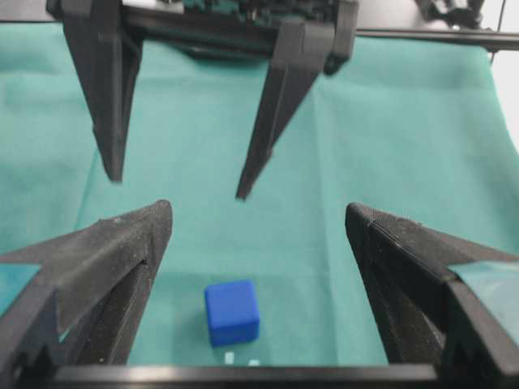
Estimate the block's real width, not how big it looks in the image. Answer in a sentence.
A gripper closing on the block needs an opening of about 4 cm.
What's the range from the camera to the block? Answer in a sentence.
As far as I can tell, the block is 39 cm from the camera.
